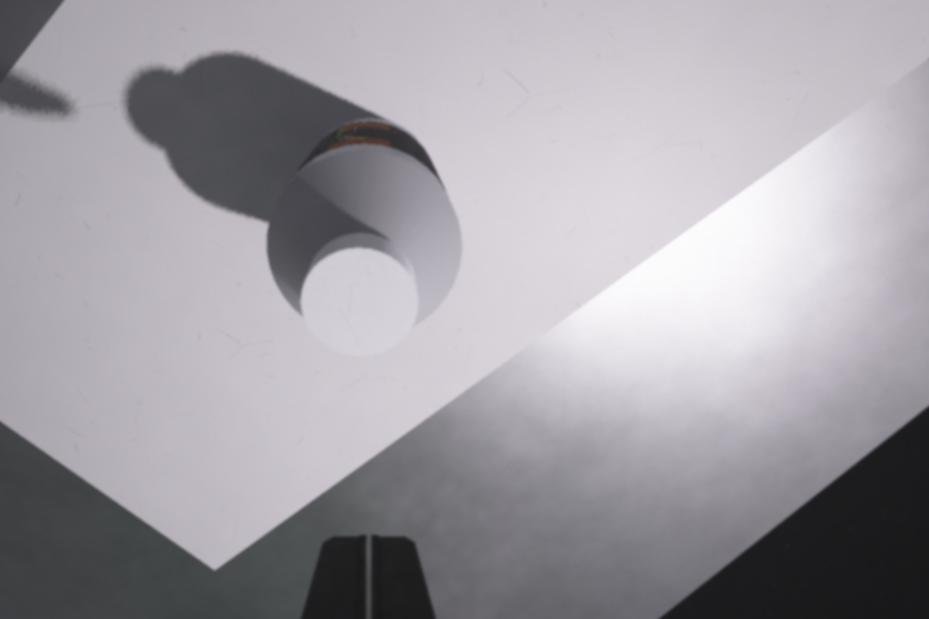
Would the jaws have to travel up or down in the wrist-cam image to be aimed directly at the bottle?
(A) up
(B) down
A
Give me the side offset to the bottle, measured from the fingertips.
0.1 cm to the left
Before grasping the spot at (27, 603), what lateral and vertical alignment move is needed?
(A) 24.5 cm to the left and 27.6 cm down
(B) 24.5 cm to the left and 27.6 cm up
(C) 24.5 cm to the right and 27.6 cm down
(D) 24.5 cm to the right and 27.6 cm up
A
